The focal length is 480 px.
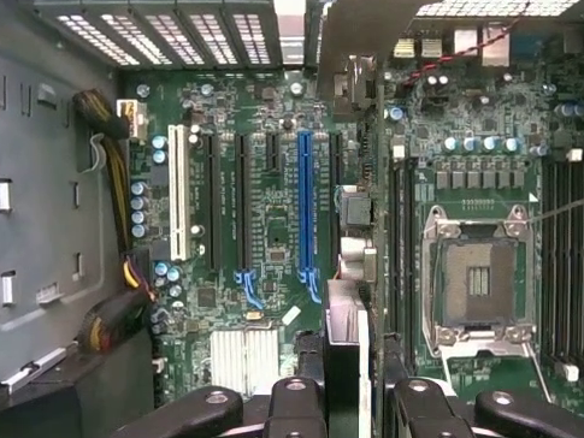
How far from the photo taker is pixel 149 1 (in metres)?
0.205

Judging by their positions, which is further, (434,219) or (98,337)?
(434,219)

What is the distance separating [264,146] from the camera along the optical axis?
0.313 m

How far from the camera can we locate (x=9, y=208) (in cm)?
20.0

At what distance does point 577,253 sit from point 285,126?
0.697 feet

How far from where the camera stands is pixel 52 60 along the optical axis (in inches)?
9.27

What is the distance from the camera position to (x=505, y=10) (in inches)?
10.21

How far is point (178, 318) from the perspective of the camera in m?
0.319

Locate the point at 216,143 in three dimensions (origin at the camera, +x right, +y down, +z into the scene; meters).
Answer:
(-0.048, -0.048, 0.307)

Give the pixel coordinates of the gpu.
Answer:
[346,370]

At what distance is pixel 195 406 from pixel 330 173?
0.225 meters

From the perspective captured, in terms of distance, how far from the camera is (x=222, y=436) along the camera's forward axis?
97mm

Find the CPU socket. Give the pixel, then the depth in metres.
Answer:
(475, 278), 0.312 metres

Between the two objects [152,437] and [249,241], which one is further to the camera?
[249,241]

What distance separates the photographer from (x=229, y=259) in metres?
0.317

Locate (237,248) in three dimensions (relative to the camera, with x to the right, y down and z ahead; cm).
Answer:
(-3.5, 1.9, 31.1)

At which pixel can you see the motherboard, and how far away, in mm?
(272, 229), 315 mm

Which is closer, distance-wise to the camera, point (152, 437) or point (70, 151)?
point (152, 437)

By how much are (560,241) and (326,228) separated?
157 millimetres

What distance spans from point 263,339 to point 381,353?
0.669 ft
